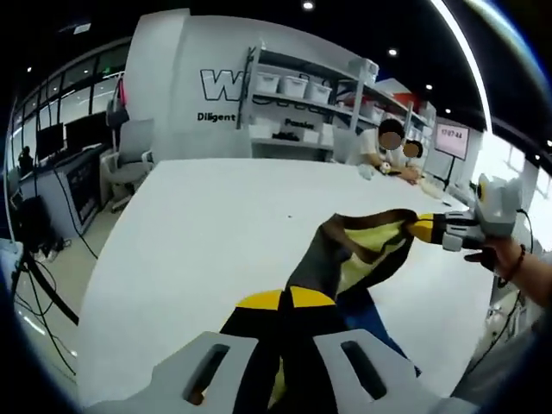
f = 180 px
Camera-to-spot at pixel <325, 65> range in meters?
1.82 meters
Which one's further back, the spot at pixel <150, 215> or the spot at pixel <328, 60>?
the spot at pixel <328, 60>
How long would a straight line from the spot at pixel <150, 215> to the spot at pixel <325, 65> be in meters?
2.53 meters
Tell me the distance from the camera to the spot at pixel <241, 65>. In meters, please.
1.93 meters
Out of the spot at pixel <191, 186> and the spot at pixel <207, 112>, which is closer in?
the spot at pixel <191, 186>
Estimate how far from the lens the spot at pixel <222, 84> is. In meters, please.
1.99 meters
